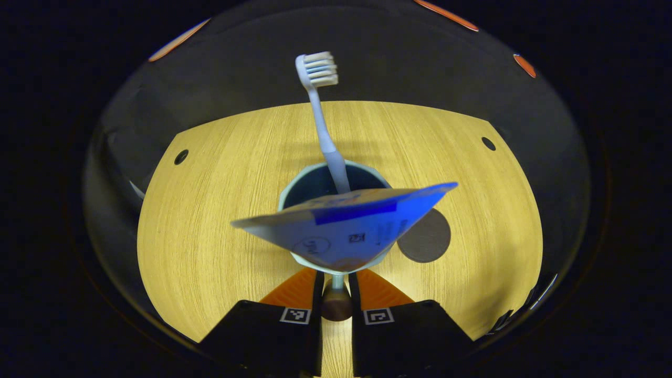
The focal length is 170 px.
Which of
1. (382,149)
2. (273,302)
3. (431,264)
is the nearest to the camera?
(273,302)

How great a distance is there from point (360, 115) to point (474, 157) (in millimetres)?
310

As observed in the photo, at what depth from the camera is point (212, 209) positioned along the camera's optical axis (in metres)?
0.246

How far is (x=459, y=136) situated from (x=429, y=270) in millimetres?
383

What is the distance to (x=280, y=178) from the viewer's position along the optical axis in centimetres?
27.6

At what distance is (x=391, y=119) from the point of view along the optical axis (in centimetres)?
35.1

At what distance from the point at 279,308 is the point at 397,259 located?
0.192m

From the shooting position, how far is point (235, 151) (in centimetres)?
31.5

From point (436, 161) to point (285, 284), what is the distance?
1.108ft

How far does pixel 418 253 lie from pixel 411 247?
16mm

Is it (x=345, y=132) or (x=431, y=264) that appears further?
(x=345, y=132)

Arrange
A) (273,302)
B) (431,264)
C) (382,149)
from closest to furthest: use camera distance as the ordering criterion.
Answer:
1. (273,302)
2. (431,264)
3. (382,149)

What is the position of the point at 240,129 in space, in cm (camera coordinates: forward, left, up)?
(35.1, 24.3, 18.2)

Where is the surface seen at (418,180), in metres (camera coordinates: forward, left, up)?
(0.269, -0.146, 0.025)

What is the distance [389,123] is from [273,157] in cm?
26.8

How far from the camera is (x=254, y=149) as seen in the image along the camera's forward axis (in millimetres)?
313

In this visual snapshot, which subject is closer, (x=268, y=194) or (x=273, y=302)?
(x=273, y=302)

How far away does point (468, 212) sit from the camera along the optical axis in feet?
0.771

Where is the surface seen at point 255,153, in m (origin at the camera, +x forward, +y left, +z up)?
(0.309, 0.165, 0.093)

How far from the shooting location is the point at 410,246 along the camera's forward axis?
22.0 centimetres

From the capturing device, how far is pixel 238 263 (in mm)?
207

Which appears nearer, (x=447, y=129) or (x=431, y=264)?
(x=431, y=264)

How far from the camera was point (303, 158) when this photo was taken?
0.971 ft
